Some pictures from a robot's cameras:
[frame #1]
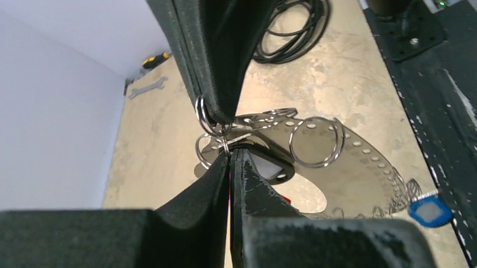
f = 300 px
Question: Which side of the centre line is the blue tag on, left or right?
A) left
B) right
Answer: B

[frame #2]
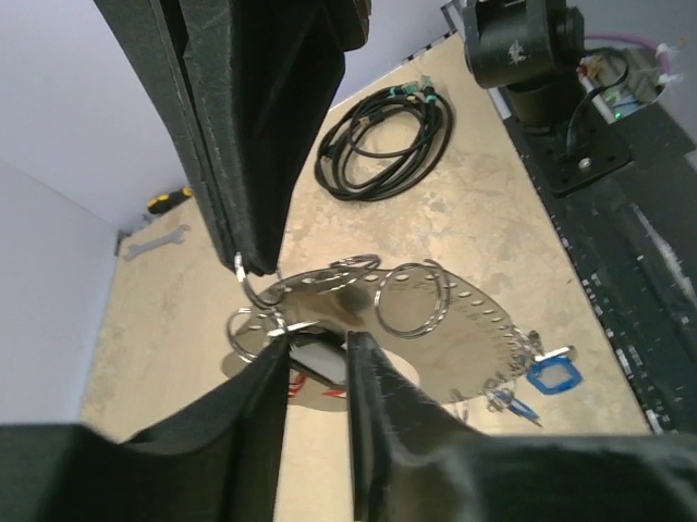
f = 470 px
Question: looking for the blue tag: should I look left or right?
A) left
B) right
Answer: B

